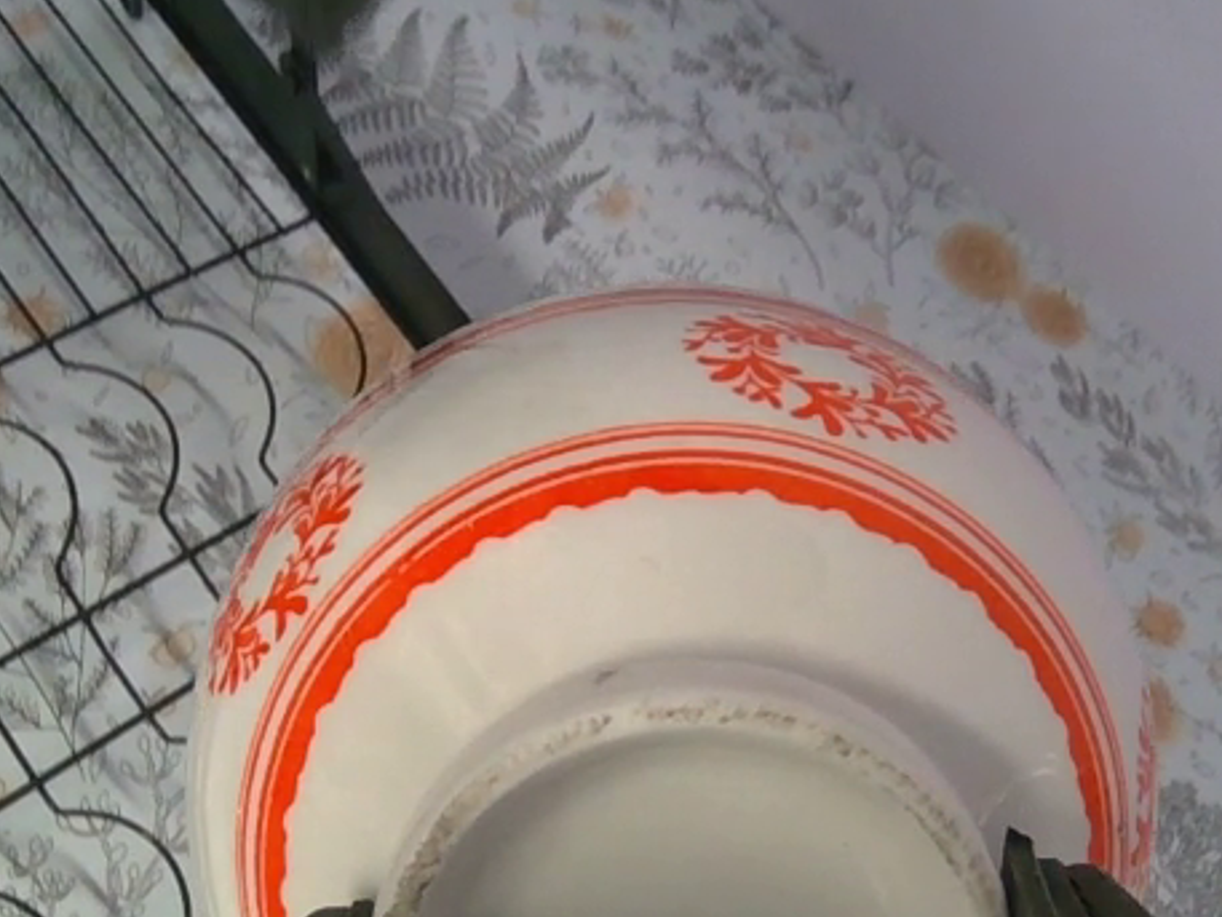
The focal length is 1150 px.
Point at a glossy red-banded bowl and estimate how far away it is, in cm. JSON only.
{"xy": [653, 501], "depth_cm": 9.7}
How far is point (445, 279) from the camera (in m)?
0.45
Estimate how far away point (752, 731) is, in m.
0.08
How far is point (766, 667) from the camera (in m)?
0.09
